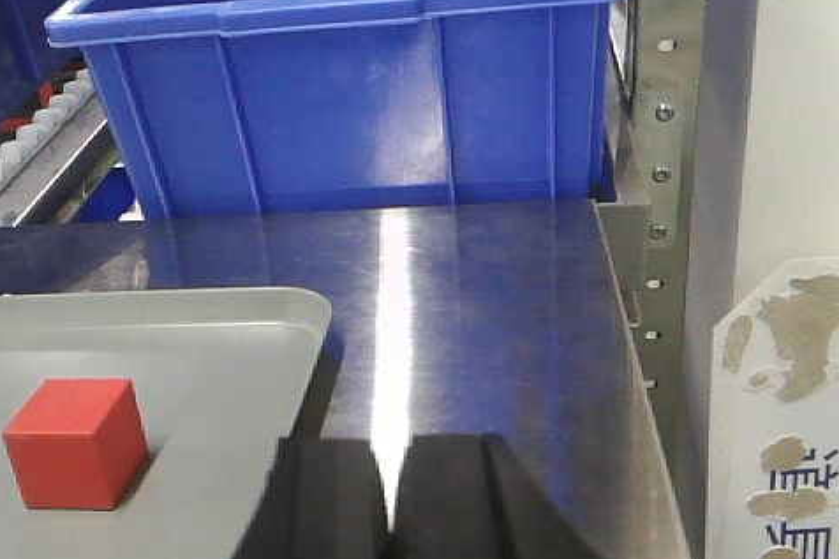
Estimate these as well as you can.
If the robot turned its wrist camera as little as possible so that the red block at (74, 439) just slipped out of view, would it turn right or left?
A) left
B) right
B
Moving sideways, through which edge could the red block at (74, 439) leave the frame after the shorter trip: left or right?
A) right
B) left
B
